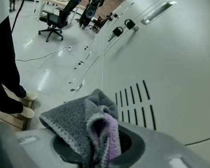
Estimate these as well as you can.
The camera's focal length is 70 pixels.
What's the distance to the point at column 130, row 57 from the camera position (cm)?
About 12.9 cm.
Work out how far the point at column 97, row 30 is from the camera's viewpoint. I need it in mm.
Estimated at 2900 mm.
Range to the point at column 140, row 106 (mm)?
About 85 mm.
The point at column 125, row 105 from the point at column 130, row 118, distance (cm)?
I get 2.3 cm.
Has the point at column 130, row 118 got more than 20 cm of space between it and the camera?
no
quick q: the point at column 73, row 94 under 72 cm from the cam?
yes
